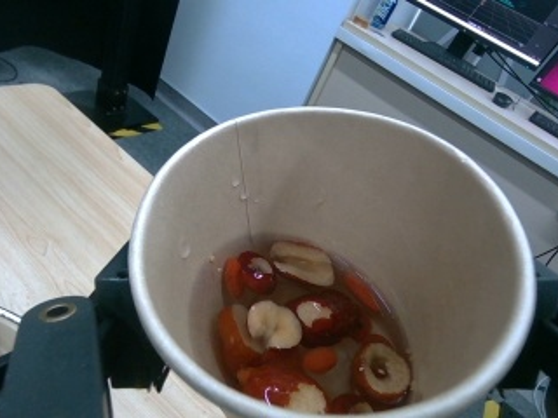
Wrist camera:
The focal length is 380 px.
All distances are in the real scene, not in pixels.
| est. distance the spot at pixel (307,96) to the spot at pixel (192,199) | 57.5 inches |
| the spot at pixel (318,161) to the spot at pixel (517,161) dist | 50.1 inches |
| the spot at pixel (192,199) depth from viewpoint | 3.6 inches |
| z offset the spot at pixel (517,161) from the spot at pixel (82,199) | 27.2 inches |
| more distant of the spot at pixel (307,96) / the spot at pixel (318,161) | the spot at pixel (307,96) |
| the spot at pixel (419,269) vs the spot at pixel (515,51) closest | the spot at pixel (419,269) |
